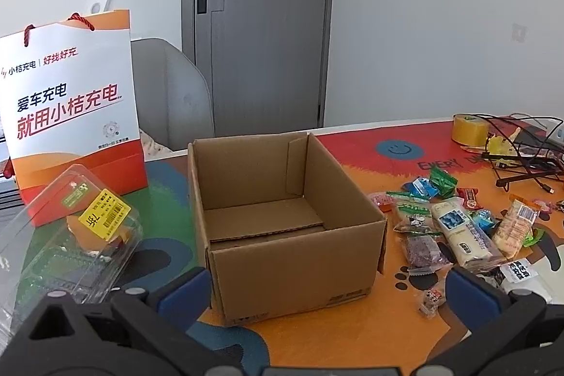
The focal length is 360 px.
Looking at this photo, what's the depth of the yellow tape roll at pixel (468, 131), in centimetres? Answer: 70.5cm
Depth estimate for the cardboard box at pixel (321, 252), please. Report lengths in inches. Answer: 11.3in
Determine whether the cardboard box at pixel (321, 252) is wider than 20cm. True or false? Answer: False
